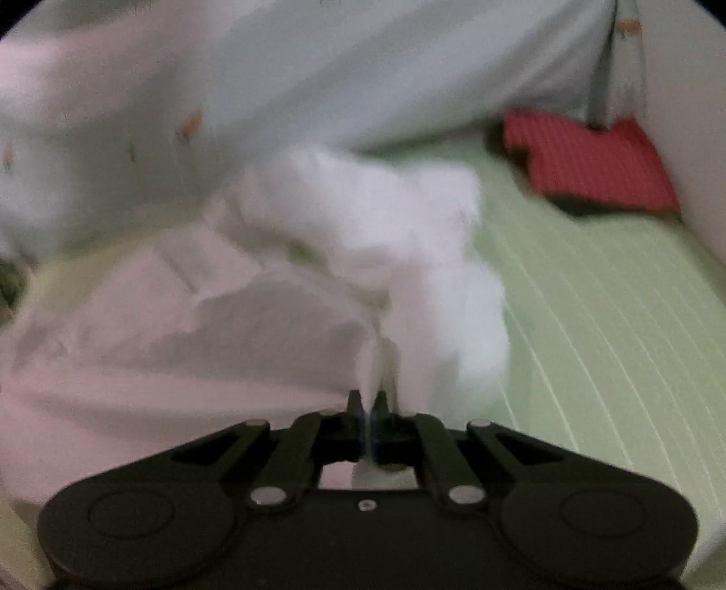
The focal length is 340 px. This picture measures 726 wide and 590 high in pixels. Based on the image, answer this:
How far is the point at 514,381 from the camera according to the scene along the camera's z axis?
0.229m

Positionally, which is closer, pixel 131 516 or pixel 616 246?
pixel 131 516

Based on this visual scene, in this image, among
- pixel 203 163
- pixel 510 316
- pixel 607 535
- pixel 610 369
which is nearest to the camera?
pixel 607 535

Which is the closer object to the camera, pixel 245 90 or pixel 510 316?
pixel 510 316

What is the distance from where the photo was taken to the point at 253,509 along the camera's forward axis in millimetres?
50

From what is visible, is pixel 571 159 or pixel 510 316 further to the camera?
pixel 571 159

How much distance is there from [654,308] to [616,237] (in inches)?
4.87

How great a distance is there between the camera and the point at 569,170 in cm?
36.0

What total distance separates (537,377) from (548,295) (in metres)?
0.094

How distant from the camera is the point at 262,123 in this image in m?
0.410

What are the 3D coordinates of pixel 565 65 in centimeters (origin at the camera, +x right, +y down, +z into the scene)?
(31.0, -40.2, 36.6)

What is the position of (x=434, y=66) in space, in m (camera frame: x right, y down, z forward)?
(0.085, -0.342, 0.370)

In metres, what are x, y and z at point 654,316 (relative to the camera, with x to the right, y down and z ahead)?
(0.279, 0.001, 0.250)

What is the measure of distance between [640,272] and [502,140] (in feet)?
1.244

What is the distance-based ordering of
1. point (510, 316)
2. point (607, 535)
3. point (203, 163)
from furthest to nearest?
point (203, 163), point (510, 316), point (607, 535)

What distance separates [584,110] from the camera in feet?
1.473

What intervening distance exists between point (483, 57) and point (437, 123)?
133 millimetres

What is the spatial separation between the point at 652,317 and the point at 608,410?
0.435 feet

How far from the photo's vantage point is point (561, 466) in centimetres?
6.1

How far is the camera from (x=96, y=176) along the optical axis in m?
0.397

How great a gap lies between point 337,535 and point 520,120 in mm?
570

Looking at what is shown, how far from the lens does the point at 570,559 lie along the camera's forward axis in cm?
3.4

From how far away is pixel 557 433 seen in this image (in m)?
0.196
